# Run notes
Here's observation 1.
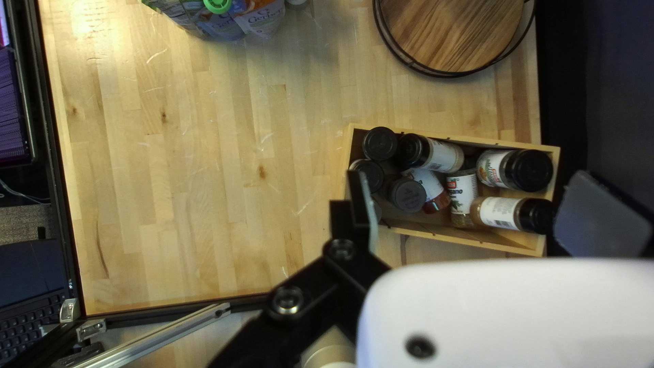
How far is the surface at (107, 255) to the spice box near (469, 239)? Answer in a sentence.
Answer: It's about 55.3 cm.
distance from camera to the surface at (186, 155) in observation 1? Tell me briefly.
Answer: Approximately 56.5 cm.
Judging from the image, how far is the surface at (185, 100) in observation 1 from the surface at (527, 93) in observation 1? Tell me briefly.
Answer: Close to 55.0 cm.
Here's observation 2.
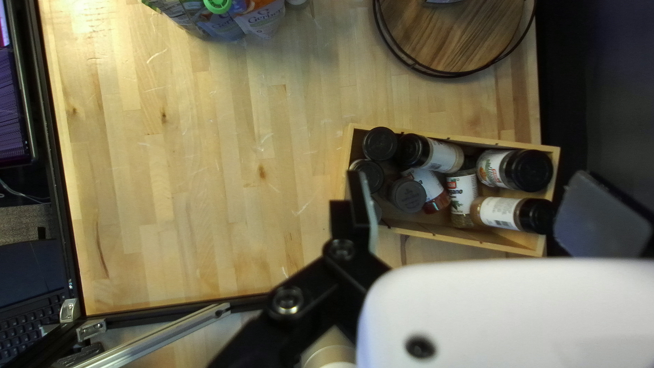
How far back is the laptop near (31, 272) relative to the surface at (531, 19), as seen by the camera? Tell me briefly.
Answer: 21.3 cm, approximately.
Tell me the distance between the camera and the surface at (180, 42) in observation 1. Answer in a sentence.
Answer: It's roughly 55.2 cm from the lens.
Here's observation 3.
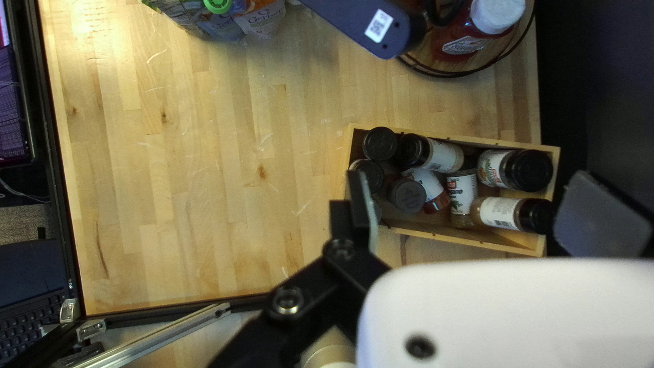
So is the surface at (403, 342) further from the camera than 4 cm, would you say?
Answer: yes
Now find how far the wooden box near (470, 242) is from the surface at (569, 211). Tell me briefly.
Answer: About 36.1 cm.
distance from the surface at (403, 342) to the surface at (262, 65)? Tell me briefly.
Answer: About 54.2 cm, straight-line.
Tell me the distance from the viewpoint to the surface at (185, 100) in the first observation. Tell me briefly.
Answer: 55.9 cm.
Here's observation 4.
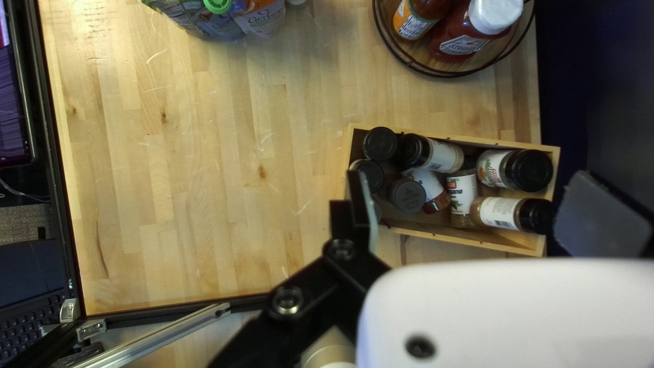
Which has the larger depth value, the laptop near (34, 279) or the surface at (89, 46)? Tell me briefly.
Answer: the laptop near (34, 279)
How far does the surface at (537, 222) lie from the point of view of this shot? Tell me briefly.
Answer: Looks like 43.5 cm.
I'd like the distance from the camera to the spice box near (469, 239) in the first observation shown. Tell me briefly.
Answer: Depth: 49.1 cm.
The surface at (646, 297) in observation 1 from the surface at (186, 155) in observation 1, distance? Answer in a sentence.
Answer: The distance is about 56.7 cm.
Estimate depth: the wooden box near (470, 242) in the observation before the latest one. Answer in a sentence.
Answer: Its depth is about 49.0 cm.
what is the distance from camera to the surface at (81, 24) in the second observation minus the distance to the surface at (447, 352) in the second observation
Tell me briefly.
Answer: About 47.4 cm further away.
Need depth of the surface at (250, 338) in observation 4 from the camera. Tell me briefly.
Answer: Maybe 9.4 cm.
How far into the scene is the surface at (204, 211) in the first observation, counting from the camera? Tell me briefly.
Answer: Close to 57.3 cm.
